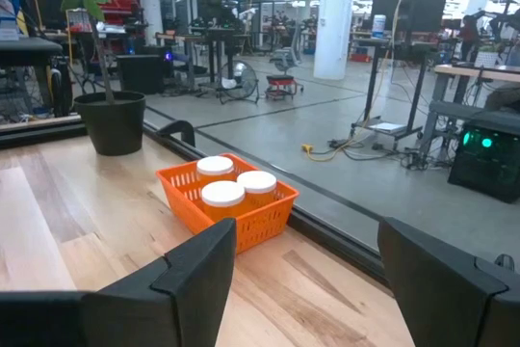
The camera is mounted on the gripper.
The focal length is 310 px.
Measure the gap from the fingertips to the bottle @ [222, 193]. Tell me briefly. approx 23.1 cm
State the lateral offset of the basket @ [261, 225] with respect to the gripper tips. Answer in a sentence. My estimate is 3.0 cm left.
Tell me the distance from the camera to the basket @ [261, 225]. Tell me briefly. Looks like 34.2 cm.
Is the white cap @ [259, 182] further left than the gripper is? Answer yes or no. Yes
How far forward of the tool tip is the white cap @ [259, 182], along the tool axis? Tell me briefly. About 23.5 cm, forward only.
